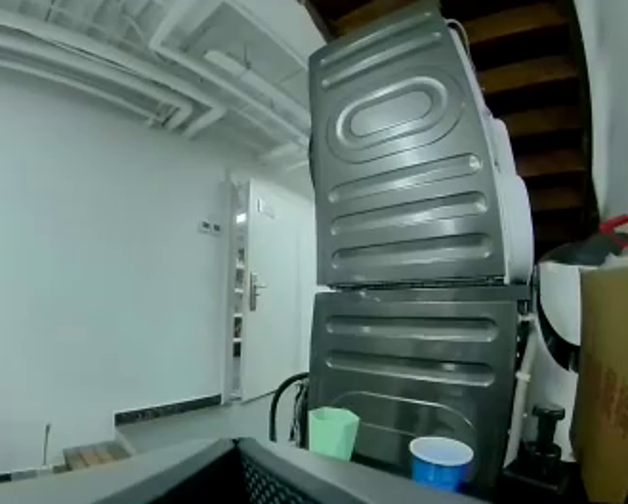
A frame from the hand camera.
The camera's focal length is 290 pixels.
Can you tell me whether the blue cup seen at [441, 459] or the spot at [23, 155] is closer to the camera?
The blue cup seen at [441, 459]
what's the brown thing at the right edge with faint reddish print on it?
it's a cardboard box.
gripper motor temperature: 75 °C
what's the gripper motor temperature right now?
the gripper motor is at 75 °c.
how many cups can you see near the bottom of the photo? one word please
two
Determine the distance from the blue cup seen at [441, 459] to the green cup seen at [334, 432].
0.14m
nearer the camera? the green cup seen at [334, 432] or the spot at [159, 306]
The green cup seen at [334, 432]
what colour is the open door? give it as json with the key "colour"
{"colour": "white"}
